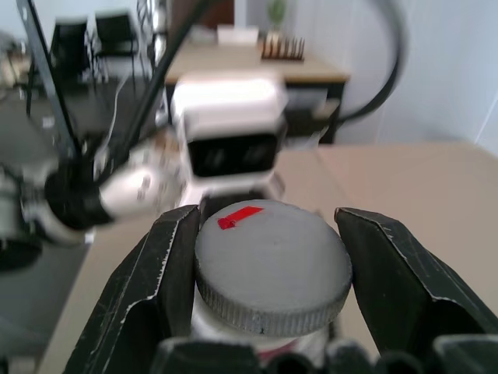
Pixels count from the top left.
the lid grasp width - 4 cm
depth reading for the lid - 9 cm
